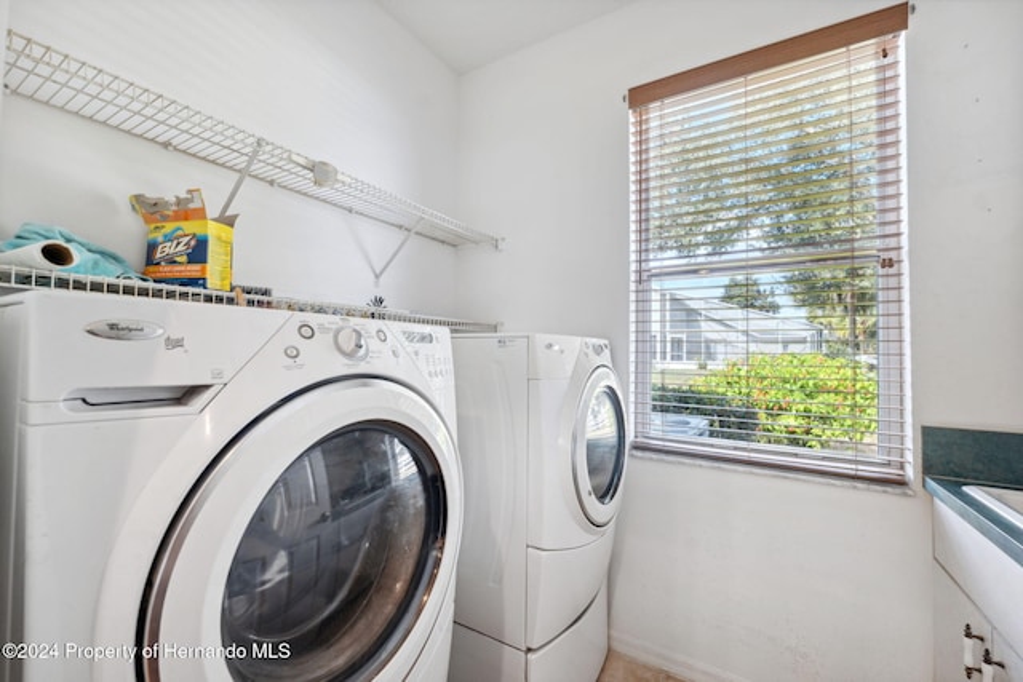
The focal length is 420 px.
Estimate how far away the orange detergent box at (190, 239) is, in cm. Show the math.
Edge pixels: (136, 214), (238, 214)
Actual size ≈ 26.1 cm
Size in pixels = 238 - 136 = 102 px
Depth = focal length * actual size / size in pixels = 420 * 26.1 / 102 = 107.5 cm
